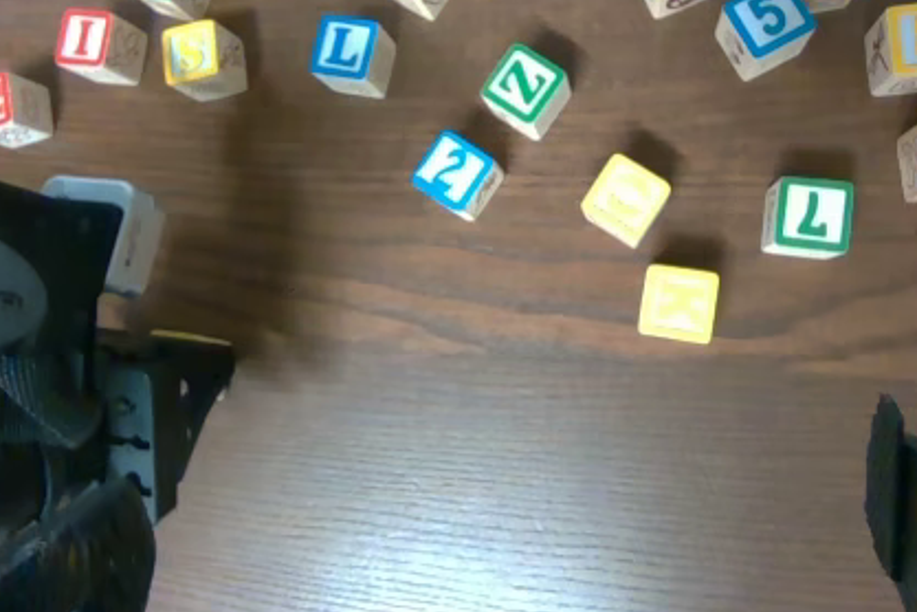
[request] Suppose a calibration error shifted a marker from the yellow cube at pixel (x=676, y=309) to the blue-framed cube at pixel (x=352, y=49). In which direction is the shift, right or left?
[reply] Left.
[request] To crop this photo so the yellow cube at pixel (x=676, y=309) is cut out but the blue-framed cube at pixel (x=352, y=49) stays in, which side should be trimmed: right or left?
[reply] Right.
